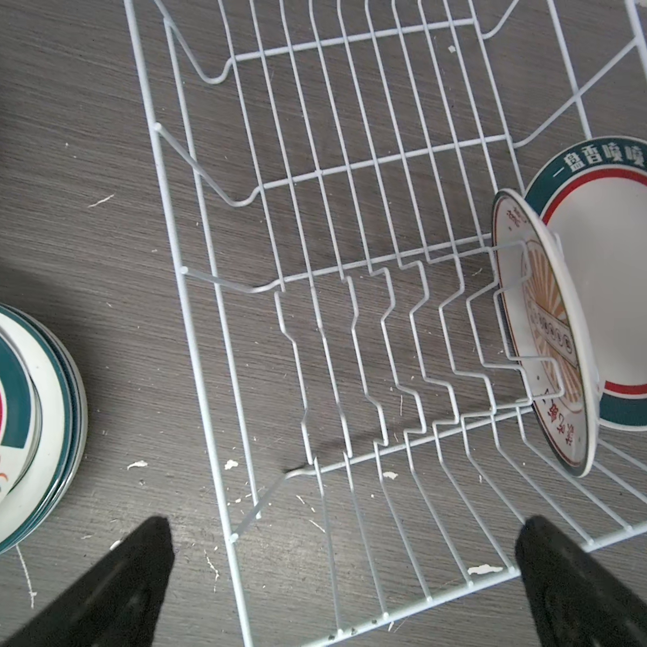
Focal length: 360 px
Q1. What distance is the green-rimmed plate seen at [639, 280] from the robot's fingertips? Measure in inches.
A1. Around 8.9 in

